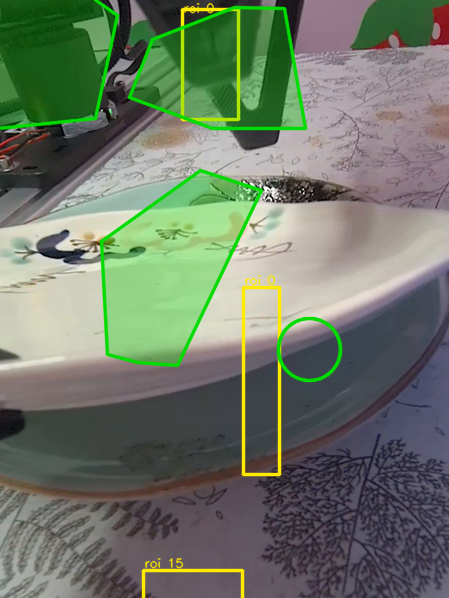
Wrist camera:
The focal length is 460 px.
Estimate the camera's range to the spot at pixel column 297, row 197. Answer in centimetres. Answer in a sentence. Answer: Its depth is about 24.8 centimeters.
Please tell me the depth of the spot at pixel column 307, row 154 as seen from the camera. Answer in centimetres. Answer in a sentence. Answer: The depth is 34.7 centimeters.
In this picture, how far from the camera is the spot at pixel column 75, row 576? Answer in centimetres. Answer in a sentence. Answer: It's 12.0 centimeters away.
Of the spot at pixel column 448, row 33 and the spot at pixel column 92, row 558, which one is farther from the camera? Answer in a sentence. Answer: The spot at pixel column 448, row 33 sits farther back.
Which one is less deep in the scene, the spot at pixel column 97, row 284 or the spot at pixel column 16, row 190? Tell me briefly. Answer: Looks like the spot at pixel column 97, row 284.
